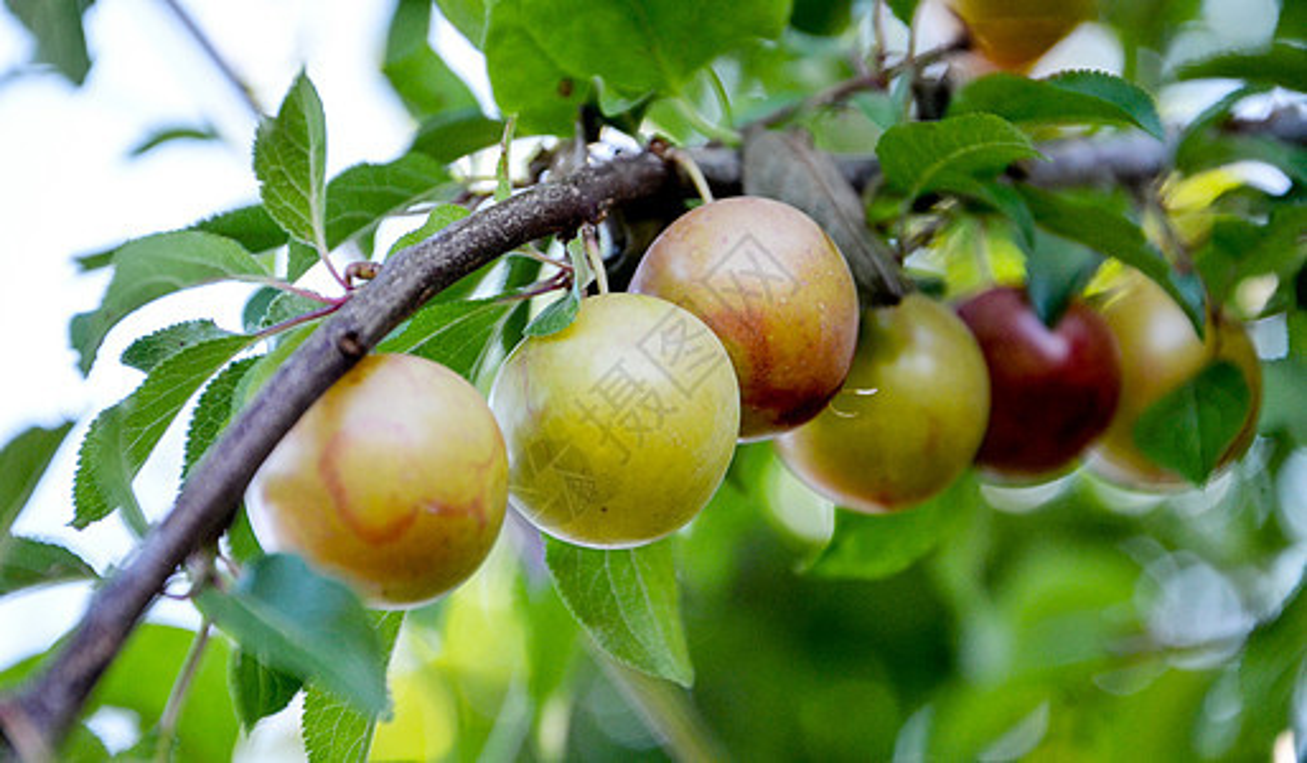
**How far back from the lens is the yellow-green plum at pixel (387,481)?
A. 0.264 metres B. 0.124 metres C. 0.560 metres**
A.

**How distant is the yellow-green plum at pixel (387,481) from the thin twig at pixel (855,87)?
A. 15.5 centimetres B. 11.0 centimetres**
A.

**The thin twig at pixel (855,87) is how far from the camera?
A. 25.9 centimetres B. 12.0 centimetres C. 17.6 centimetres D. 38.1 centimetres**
D.

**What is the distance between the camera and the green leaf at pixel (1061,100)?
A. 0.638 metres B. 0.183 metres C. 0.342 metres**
C.

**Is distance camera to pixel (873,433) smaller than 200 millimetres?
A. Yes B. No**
B.

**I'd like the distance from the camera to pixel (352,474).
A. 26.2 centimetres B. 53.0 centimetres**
A.

